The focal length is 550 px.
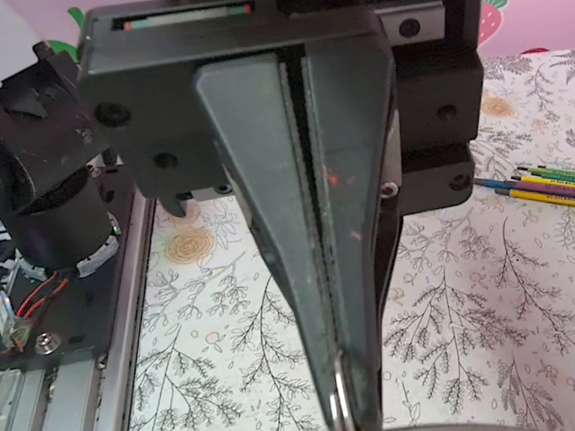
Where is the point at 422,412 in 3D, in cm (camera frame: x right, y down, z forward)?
(8.9, 12.1, 34.6)

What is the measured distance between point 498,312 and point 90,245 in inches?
12.27

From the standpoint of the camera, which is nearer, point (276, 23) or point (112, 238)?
point (276, 23)

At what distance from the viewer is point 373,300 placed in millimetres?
113

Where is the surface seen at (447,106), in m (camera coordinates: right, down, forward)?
(0.050, -0.031, 0.162)

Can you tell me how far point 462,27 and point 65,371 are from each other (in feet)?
1.191

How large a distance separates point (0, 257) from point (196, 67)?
411 millimetres

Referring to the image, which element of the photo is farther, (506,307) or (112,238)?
(112,238)

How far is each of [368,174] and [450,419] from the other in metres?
0.272

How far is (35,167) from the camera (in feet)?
1.297

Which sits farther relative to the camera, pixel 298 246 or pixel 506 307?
pixel 506 307

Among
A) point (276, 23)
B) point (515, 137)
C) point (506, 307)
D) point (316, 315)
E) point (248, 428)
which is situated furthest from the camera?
point (515, 137)

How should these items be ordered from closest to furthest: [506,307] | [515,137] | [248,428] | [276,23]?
1. [276,23]
2. [248,428]
3. [506,307]
4. [515,137]

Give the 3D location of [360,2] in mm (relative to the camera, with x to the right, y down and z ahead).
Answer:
(20, -53, 146)

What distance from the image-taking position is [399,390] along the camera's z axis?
0.361m

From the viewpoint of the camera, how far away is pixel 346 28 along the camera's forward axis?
134 mm

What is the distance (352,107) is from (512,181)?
40.4 cm

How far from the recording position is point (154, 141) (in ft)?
0.509

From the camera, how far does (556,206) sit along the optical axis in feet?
1.519

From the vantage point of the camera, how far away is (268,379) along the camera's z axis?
387mm

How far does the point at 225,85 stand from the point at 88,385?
0.325 metres

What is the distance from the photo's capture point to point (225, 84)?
0.132m

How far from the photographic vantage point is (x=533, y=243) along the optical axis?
1.427 ft
